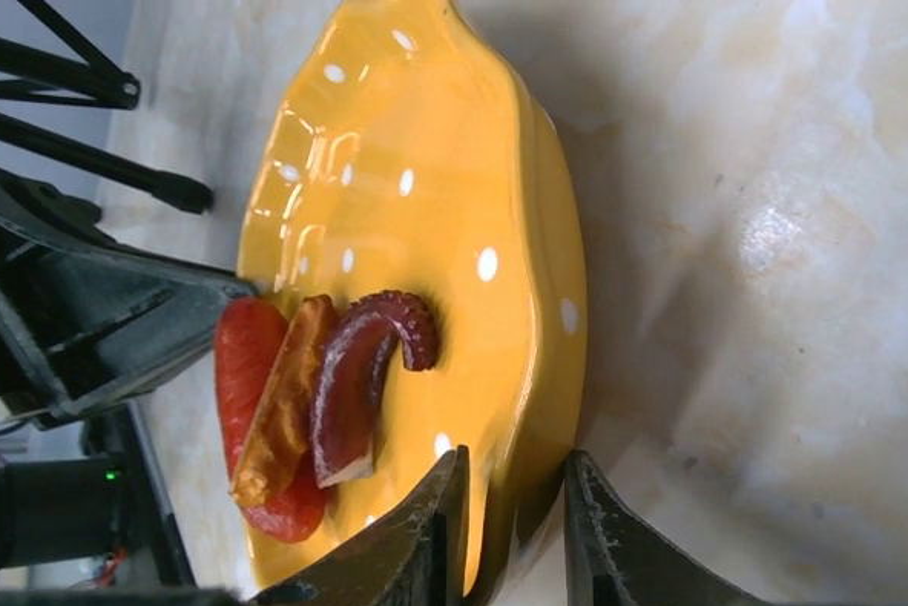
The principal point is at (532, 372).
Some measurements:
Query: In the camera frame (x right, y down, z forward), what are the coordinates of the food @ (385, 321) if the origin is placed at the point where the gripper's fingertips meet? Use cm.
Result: (-3.6, -3.4, 2.9)
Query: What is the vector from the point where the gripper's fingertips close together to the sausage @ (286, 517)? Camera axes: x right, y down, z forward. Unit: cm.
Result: (-7.3, 2.5, 5.7)
